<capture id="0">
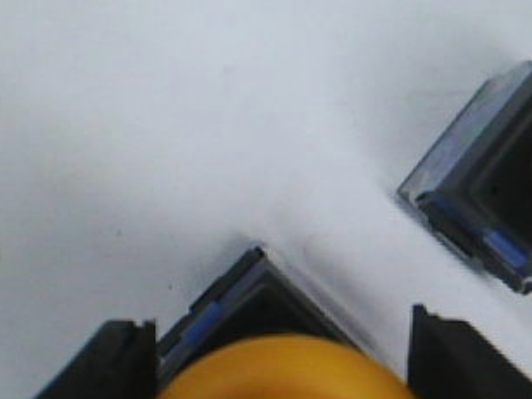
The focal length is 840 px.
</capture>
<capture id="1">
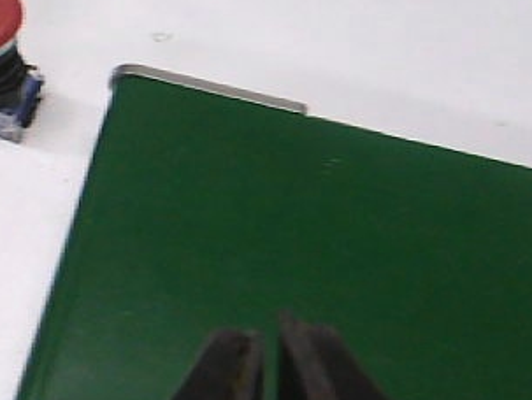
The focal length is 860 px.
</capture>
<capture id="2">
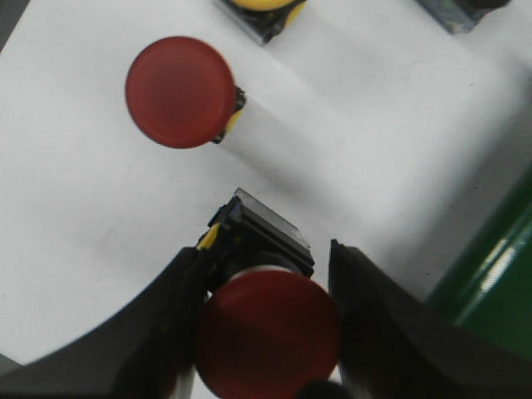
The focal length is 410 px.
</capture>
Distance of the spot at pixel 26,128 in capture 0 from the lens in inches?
6.7 inches
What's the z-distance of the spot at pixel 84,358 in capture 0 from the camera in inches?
4.3 inches
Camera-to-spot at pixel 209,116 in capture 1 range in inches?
13.4 inches
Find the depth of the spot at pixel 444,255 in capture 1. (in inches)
12.9 inches
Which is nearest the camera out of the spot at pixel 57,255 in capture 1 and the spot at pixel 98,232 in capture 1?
The spot at pixel 98,232 in capture 1
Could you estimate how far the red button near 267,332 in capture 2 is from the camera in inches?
3.9 inches
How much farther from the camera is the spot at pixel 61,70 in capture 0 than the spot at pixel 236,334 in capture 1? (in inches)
2.3 inches
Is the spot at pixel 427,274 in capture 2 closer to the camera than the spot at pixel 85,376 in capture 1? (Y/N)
Y
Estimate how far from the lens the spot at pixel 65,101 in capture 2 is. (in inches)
8.4 inches
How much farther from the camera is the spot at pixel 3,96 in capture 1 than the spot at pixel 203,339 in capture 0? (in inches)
8.9 inches
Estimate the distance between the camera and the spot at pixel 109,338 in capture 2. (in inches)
2.9 inches
